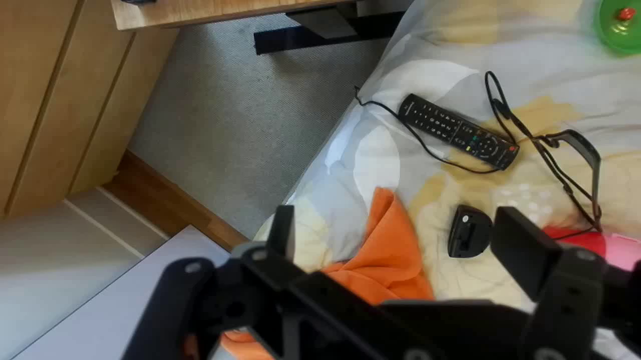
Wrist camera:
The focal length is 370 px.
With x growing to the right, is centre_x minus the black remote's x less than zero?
yes
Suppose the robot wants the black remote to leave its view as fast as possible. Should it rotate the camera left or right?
left
